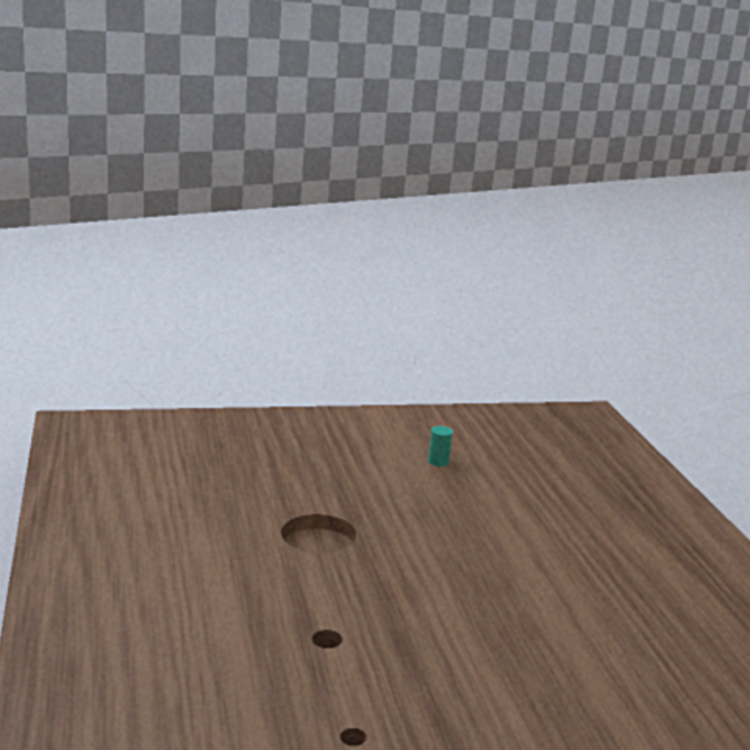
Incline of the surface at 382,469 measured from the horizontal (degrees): 0
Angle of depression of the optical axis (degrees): 22
